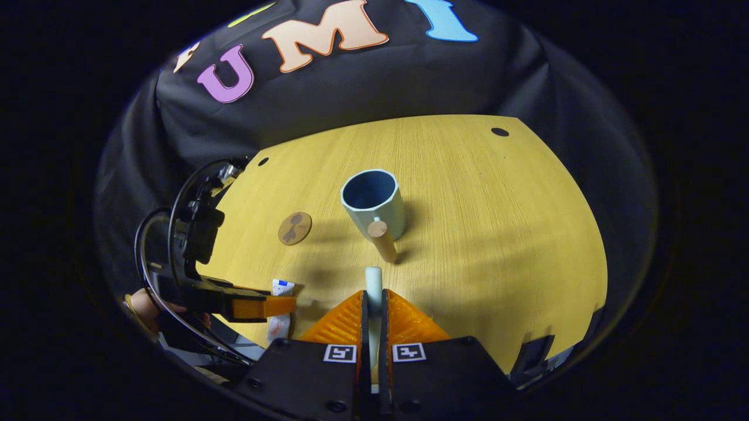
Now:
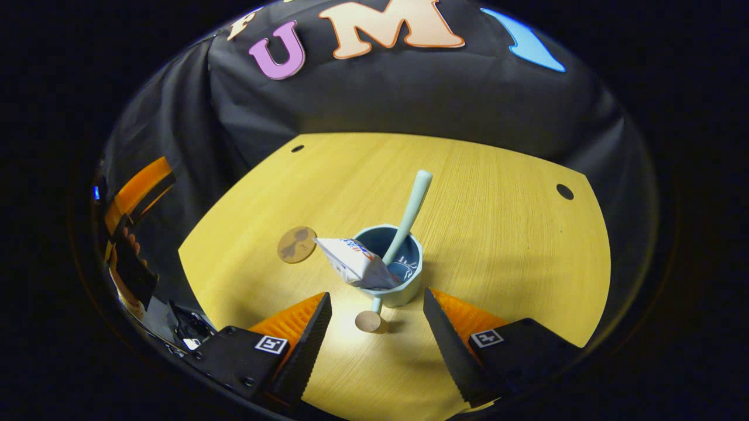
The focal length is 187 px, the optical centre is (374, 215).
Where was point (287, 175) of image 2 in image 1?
[264, 182]
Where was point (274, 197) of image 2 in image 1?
[259, 202]
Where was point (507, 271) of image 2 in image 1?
[471, 192]
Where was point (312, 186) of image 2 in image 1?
[291, 182]
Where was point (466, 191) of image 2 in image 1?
[417, 150]
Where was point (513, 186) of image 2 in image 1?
[454, 138]
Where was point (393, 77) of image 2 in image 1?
[332, 80]
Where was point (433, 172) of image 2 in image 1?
[387, 144]
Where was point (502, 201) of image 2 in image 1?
[448, 150]
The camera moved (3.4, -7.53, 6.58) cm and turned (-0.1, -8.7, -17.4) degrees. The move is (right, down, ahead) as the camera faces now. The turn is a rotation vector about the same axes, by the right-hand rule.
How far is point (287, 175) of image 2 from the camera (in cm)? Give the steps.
Same point in image 1: (264, 182)
Lens distortion: too large to triangulate
Depth by eye ~ 49.6 cm
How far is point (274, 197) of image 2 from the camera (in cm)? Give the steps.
Same point in image 1: (259, 202)
Lens distortion: too large to triangulate
Depth by eye ~ 43.1 cm
